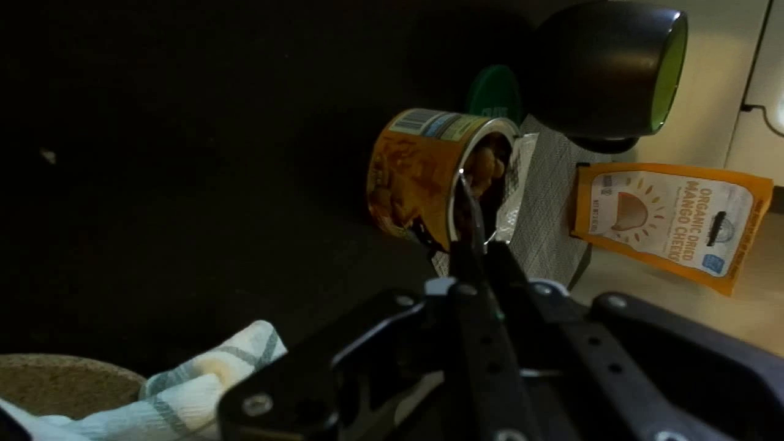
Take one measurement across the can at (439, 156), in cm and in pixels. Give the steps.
Real span ≈ 7.8 cm
Edge pixels: (403, 238), (459, 113)
Span in pixels = √((459 − 403)² + (238 − 113)²) = 137 px
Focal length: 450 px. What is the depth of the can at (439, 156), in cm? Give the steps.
Depth = focal length × real span / span in pixels = 450 × 7.8 / 137 = 25.6 cm
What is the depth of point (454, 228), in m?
0.240
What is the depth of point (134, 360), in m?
0.187
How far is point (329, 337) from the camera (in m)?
0.104
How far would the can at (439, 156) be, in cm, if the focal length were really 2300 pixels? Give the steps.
Depth = focal length × real span / span in pixels = 2300 × 7.8 / 137 = 130.9 cm
